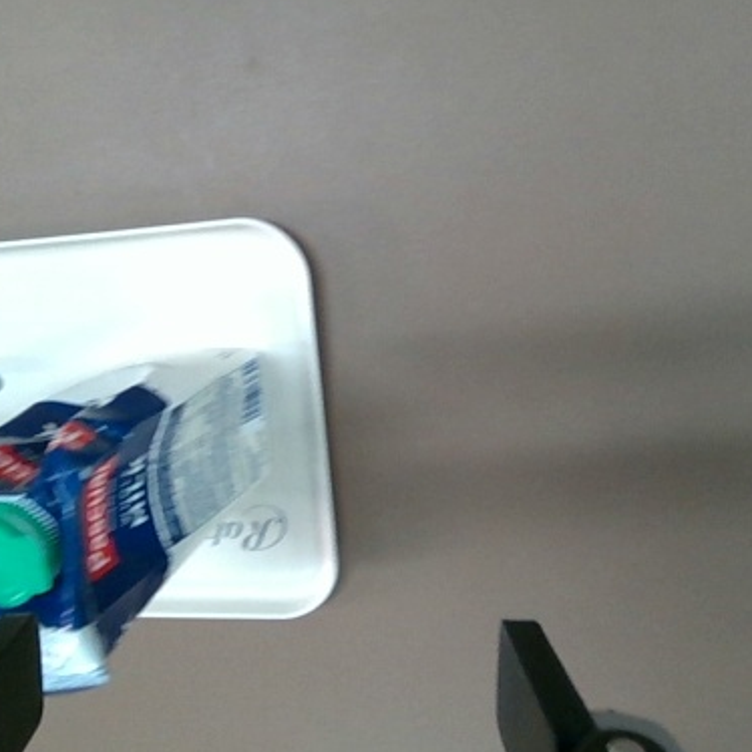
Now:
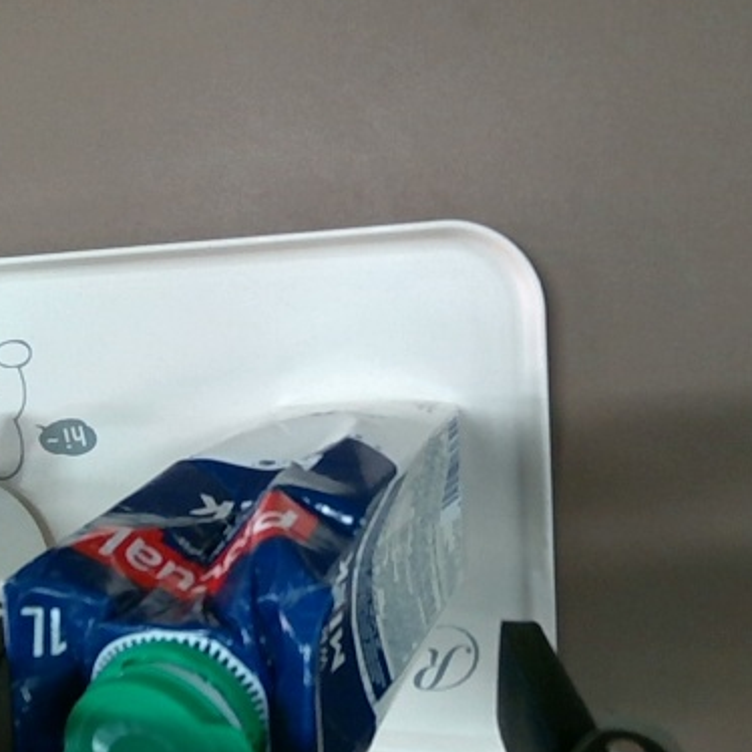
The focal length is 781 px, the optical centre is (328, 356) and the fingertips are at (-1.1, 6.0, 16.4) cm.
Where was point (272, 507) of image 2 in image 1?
[67, 430]
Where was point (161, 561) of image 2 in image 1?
[10, 463]
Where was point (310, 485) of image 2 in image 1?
[98, 416]
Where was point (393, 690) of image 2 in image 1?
[190, 541]
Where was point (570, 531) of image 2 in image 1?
[340, 437]
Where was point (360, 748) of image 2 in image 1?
[155, 574]
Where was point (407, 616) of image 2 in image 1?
[204, 495]
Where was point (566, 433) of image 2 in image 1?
[332, 367]
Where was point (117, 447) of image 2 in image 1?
[19, 388]
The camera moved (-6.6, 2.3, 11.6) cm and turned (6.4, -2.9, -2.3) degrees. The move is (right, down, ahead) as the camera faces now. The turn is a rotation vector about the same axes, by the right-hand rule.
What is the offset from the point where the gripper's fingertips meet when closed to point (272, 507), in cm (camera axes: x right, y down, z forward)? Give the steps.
Match in image 1: (67, 430)
Lens distortion: small
With the camera's turn undone = (67, 430) rotated by (-6.4, 2.9, 2.3) degrees = (102, 508)
Shift in x = 102 − 272 = -170 px
Pixels from centre = 102 − 328 = -226 px
Depth = (focal length × move right − pixels from centre × move ahead) ÷ shift = (781 × (-6.6) − (-226) × 11.6) ÷ (-170) = (-5154.6 − (-2621.6)) ÷ (-170) = -2533 ÷ (-170) = 14.9 cm
Right of the camera = (x − centre x) × depth ÷ focal length = (272 − 328) × 14.9 ÷ 781 = -1.1 cm
Down from the camera = (y − centre y) × depth ÷ focal length = (507 − 356) × 14.9 ÷ 781 = 2.9 cm
Offset = (right, down, depth) − fingertips = (-1.1, 2.9, 14.9) − (-1.1, 6.0, 16.4) = (0.0, -3.1, -1.5) cm
If I closed now, would that point be between the fingertips? no
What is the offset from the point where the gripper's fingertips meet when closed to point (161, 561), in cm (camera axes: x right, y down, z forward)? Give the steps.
Match in image 1: (10, 463)
Lens distortion: small
With the camera's turn undone = (10, 463) rotated by (-6.4, 2.9, 2.3) degrees = (43, 538)
Shift in x = 43 − 161 = -118 px
Pixels from centre = 43 − 328 = -285 px
Depth = (focal length × move right − pixels from centre × move ahead) ÷ shift = (781 × (-6.6) − (-285) × 11.6) ÷ (-118) = (-5154.6 − (-3306)) ÷ (-118) = -1848.6 ÷ (-118) = 15.7 cm
Right of the camera = (x − centre x) × depth ÷ focal length = (161 − 328) × 15.7 ÷ 781 = -3.4 cm
Down from the camera = (y − centre y) × depth ÷ focal length = (561 − 356) × 15.7 ÷ 781 = 4.1 cm
Offset = (right, down, depth) − fingertips = (-3.4, 4.1, 15.7) − (-1.1, 6.0, 16.4) = (-2.3, -1.9, -0.7) cm
If I closed now, would that point be between the fingertips? no
